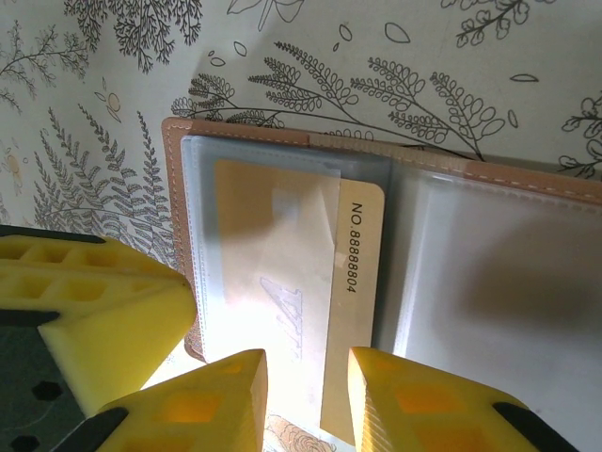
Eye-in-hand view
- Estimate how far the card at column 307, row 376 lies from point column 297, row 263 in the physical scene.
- 40 mm
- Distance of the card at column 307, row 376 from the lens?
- 118 mm
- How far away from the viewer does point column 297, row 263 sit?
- 105 mm
